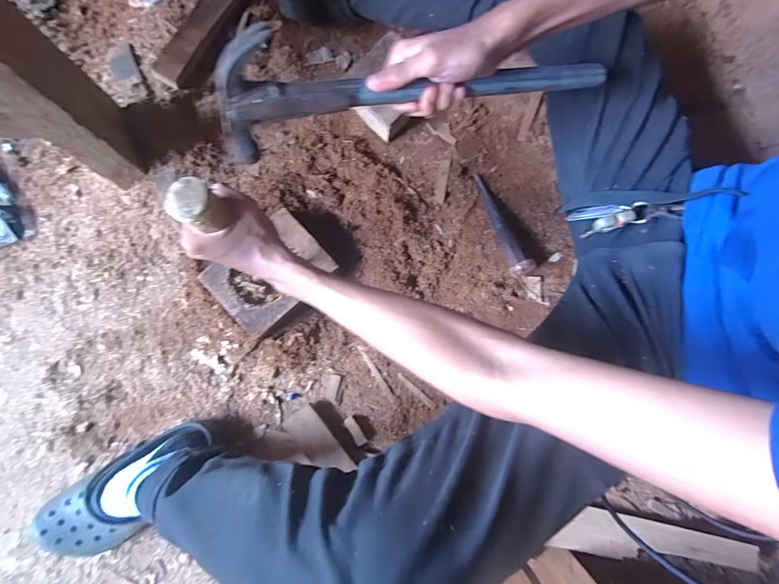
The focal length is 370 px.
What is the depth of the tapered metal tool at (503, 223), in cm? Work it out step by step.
Edges: (473, 176), (530, 270)
True size parallel to the image plane ≈ 19.6 cm
Size in pixels = √((530 − 473)² + (270 − 176)²) = 110 px
Depth = focal length × true size / size in pixels = 370 × 19.6 / 110 = 65.9 cm
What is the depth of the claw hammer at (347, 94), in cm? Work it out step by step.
Edges: (223, 148), (599, 64)
True size parallel to the image plane ≈ 37.4 cm
Size in pixels = √((599 − 223)² + (148 − 64)²) = 385 px
Depth = focal length × true size / size in pixels = 370 × 37.4 / 385 = 35.9 cm
